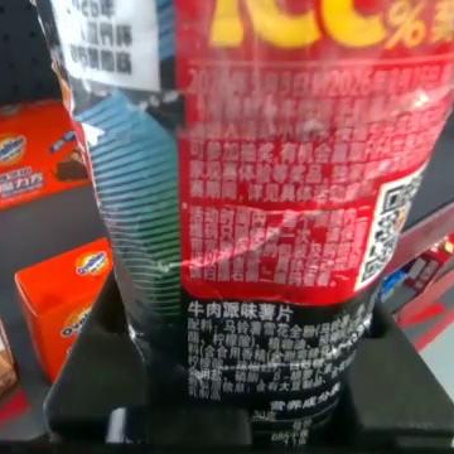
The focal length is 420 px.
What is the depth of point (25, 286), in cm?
26.2
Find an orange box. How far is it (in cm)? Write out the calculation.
Position in the image: (23, 151)
Edge pixels: (10, 106), (36, 197)
Apparent size = √((36 - 10)² + (197 - 106)²) = 95 px
True size ≈ 10.0 cm
Distance = focal length × true size / apparent size = 420 × 10.0 / 95 = 44.2 cm
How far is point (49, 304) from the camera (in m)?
0.257
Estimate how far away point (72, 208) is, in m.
0.486
